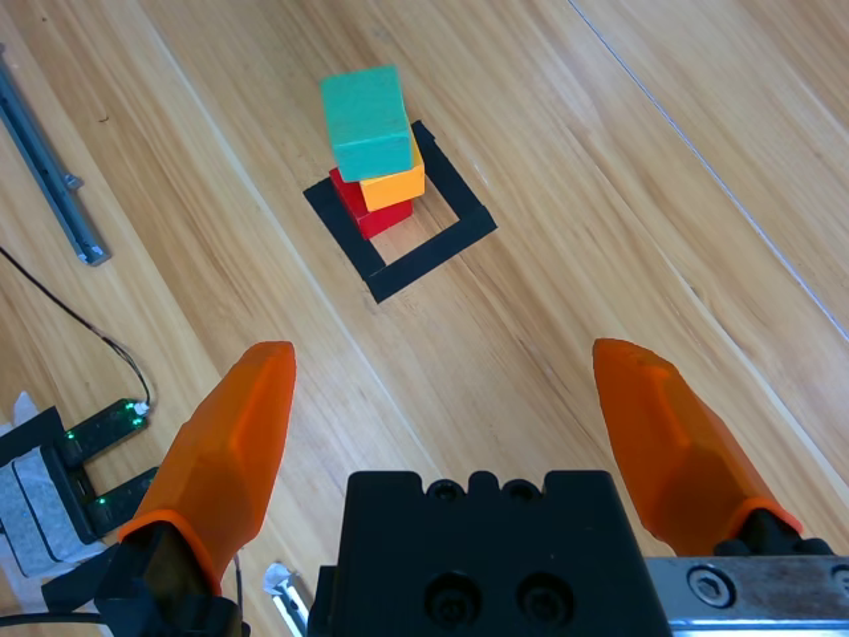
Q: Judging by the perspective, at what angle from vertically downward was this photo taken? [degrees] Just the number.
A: 11
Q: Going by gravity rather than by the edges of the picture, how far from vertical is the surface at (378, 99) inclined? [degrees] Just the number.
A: 88
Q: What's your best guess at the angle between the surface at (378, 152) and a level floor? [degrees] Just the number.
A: 84
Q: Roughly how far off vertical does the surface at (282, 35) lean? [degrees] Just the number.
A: 90
